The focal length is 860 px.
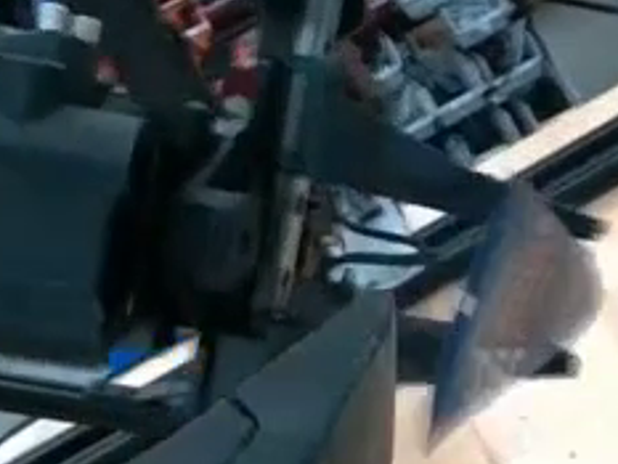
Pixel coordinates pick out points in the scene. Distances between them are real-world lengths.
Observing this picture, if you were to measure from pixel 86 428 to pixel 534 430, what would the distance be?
38.5 centimetres

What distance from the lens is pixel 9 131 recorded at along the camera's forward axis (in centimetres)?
17.0

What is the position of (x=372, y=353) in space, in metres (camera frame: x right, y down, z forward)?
(0.007, 0.012, 0.086)

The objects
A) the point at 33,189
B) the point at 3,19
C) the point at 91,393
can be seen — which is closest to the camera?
the point at 33,189

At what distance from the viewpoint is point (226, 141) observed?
0.216 m

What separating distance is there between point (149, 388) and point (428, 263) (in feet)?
0.723

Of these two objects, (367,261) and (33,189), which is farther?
(367,261)

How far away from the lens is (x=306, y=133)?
20.2cm

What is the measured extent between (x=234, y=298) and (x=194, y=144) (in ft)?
0.126

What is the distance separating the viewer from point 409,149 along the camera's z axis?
0.201m

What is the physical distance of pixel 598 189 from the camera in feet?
1.983

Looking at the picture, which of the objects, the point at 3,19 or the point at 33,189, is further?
the point at 3,19

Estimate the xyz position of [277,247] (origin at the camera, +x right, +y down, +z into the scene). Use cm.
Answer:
(-0.7, 0.4, 21.7)

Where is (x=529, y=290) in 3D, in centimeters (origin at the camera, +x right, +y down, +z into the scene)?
(4.0, 1.1, 15.2)

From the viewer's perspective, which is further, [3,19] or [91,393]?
[91,393]

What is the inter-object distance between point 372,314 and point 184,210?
11.5cm

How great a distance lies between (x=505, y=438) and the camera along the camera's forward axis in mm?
438

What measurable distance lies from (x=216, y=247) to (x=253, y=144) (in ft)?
0.094

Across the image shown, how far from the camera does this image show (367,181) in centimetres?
20.0

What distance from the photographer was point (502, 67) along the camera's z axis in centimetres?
220.3

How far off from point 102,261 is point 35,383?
0.481 meters

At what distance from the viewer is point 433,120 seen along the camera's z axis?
220.7 centimetres

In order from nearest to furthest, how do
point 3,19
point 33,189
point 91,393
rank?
point 33,189
point 3,19
point 91,393
